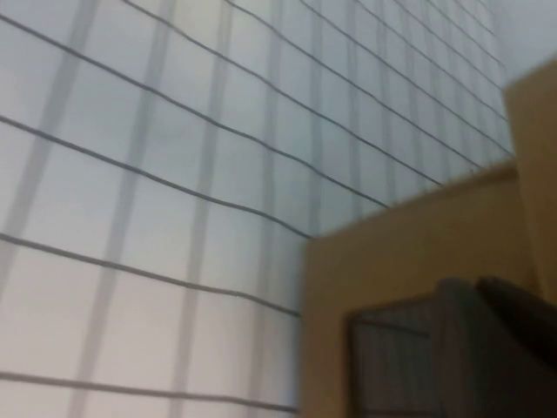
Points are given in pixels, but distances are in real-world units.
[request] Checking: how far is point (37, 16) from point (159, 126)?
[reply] About 7.6 cm
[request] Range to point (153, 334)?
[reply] About 23.7 cm
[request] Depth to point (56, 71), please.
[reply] About 25.0 cm
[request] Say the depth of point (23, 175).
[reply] About 22.2 cm
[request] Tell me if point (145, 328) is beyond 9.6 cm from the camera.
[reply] Yes
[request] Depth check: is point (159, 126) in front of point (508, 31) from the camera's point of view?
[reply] Yes
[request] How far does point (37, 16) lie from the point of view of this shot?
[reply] About 25.4 cm
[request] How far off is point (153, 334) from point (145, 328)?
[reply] About 0.5 cm
